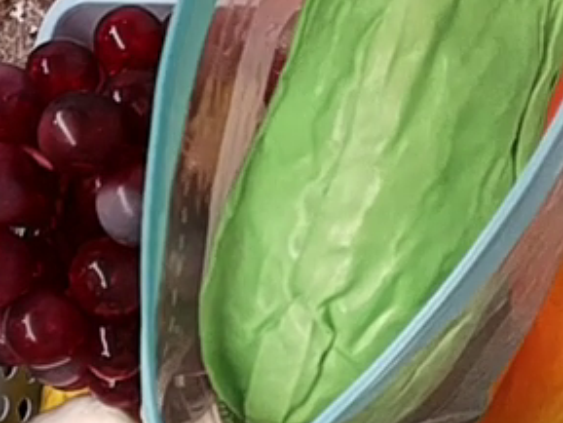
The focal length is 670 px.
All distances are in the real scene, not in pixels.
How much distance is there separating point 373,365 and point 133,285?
9.0cm

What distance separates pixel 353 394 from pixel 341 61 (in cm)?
4.2

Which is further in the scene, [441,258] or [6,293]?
[6,293]

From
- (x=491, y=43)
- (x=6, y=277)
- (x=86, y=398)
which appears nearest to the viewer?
(x=491, y=43)

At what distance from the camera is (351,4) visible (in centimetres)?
8.5

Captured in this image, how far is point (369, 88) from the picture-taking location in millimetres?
81

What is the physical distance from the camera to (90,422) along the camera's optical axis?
18.7 cm

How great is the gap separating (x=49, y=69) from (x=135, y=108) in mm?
27

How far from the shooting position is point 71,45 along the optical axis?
167mm

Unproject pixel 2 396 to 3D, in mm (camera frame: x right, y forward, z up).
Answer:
(-91, 203, -63)

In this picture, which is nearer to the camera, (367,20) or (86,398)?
(367,20)

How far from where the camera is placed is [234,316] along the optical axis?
91 millimetres

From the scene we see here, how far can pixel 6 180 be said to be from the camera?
146 millimetres

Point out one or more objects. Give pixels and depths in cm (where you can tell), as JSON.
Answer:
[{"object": "zipper", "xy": [158, 219]}, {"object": "zip-top bag", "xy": [223, 82]}, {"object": "gourd", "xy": [402, 82], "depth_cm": 8.0}, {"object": "grapes", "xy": [43, 199], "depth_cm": 15.3}]

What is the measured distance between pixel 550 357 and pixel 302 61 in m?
0.153

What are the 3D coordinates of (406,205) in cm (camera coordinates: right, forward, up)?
(1.5, 8.1, 0.1)

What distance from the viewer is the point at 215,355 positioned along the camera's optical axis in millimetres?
93

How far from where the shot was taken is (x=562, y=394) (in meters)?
0.198
